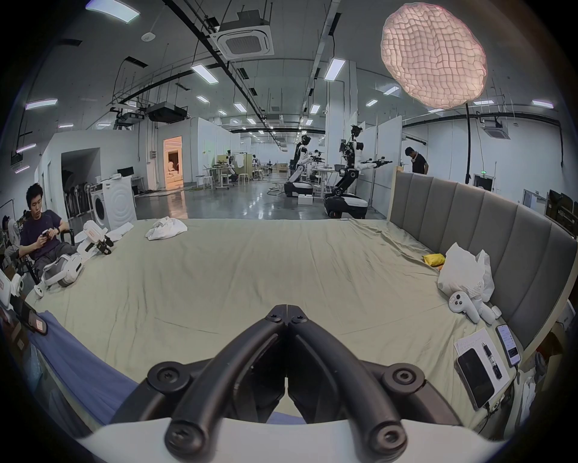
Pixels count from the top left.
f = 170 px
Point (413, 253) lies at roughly 0.61 meters from the camera.
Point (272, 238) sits 0.76 meters from the camera.
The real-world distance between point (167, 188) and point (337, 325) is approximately 7.50 meters.
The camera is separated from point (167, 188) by 5.60 meters.
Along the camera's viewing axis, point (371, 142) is 3.03 meters out.
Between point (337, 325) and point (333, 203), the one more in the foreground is point (337, 325).
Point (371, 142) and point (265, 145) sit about 4.40 meters from each other.
